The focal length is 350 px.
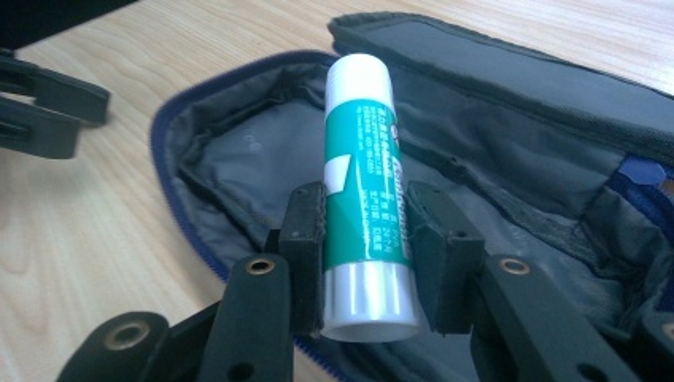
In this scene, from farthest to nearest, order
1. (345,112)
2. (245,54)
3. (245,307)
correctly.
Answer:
(245,54) > (345,112) > (245,307)

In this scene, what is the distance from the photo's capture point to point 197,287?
6.25 inches

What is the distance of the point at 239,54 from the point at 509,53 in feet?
0.660

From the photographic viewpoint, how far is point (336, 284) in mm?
79

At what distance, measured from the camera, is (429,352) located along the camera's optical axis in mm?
118

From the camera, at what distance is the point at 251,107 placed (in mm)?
211

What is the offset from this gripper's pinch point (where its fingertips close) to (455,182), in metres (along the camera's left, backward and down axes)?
(-0.052, -0.063, -0.011)

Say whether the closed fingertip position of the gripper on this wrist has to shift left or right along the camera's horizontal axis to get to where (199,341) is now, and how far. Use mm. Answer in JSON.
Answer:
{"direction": "left", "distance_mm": 35}

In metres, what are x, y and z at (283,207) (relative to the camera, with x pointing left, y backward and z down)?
(0.026, -0.171, 0.008)

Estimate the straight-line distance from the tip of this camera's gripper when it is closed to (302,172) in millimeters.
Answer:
80

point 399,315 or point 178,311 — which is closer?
point 399,315

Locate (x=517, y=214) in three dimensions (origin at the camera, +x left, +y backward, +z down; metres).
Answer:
(-0.084, -0.159, 0.011)

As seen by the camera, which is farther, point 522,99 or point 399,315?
point 522,99

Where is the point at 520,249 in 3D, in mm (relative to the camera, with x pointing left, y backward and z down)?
(-80, -149, 25)

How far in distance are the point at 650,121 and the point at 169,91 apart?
282mm

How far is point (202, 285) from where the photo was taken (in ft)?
0.523

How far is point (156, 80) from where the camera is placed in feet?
0.882

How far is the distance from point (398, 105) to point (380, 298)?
14.7 centimetres

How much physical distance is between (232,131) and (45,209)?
0.379 feet

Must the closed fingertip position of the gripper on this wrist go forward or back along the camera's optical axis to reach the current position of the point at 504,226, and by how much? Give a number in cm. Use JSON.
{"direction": "forward", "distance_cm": 4.5}

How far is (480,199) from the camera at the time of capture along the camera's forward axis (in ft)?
0.548

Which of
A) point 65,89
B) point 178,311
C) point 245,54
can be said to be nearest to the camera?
point 178,311

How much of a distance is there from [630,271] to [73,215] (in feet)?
0.880

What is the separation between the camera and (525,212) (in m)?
0.159

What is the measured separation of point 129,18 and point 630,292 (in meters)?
0.439

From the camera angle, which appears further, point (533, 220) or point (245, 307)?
point (533, 220)

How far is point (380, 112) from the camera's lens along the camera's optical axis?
0.105 meters
